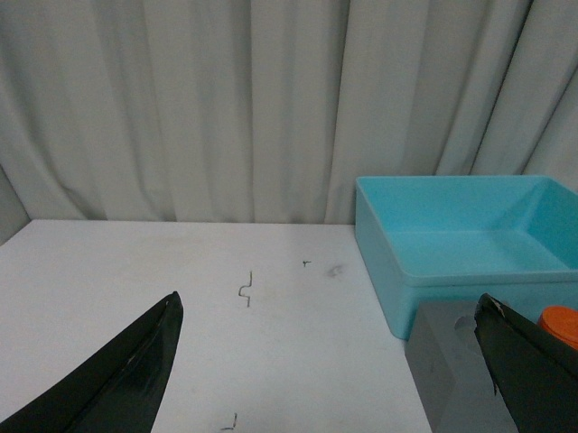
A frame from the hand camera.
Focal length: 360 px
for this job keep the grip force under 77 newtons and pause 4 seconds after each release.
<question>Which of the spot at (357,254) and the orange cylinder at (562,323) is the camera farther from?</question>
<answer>The spot at (357,254)</answer>
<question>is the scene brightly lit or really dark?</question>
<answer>brightly lit</answer>
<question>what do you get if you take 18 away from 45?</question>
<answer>27</answer>
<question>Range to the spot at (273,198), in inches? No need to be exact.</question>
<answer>23 inches</answer>
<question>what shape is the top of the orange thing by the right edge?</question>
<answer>it looks round.</answer>
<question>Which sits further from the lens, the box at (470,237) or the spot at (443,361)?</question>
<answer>The box</answer>
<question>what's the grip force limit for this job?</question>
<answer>the grip force has to stay under 77 newtons.</answer>
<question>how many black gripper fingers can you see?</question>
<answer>two</answer>
